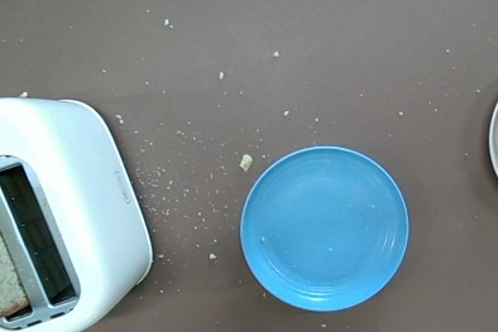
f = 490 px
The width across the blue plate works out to 197 mm.
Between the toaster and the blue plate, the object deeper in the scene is the blue plate.
